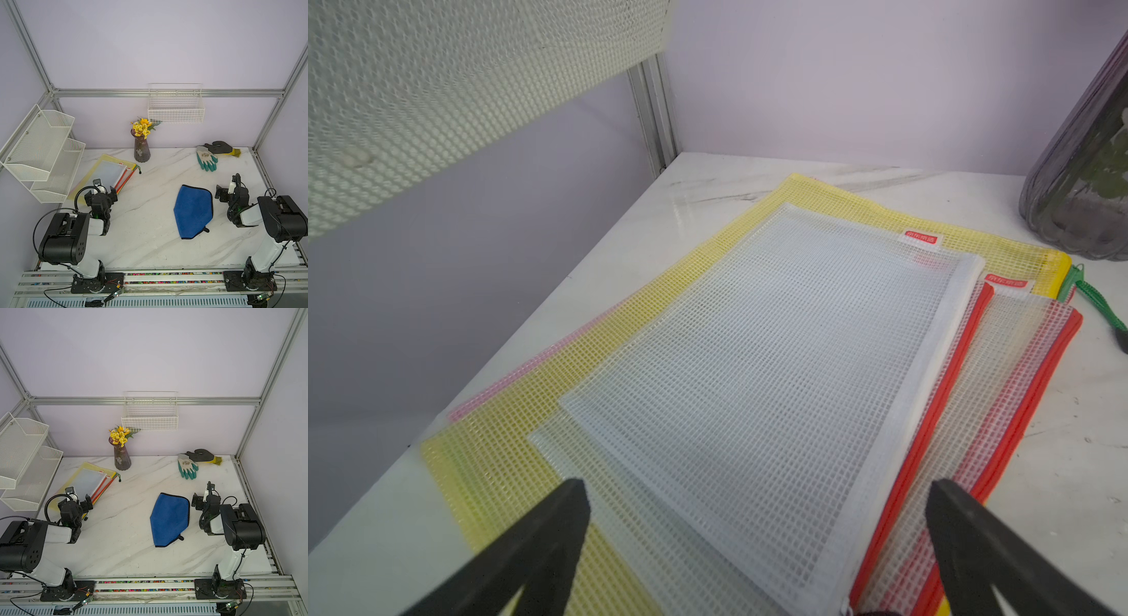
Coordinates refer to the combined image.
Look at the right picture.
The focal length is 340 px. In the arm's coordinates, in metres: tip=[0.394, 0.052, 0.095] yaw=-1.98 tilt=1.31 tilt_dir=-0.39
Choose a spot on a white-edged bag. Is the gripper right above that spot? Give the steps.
White-edged bag: pixel (758, 373)
Spot straight below the gripper: (777, 572)
Offset right in the image ≈ -0.009 m
Offset up in the image ≈ 0.094 m
Image right, in the arm's axes = (cos(yaw), sin(yaw)) = (cos(-1.98), sin(-1.98)) = (-0.398, -0.917)
Image up, in the arm's axes = (-sin(yaw), cos(yaw)) = (0.917, -0.398)
Move = offset right · image right + offset up · image up = -0.009 · (-0.398, -0.917) + 0.094 · (0.917, -0.398) = (0.090, -0.029) m
Target = tip + move = (0.394, 0.052) + (0.090, -0.029) = (0.484, 0.023) m
Length of the move = √(0.090² + (-0.029)²) = 0.095 m
Lined up (within 0.02 m)? 0.095 ≥ 0.02, so no
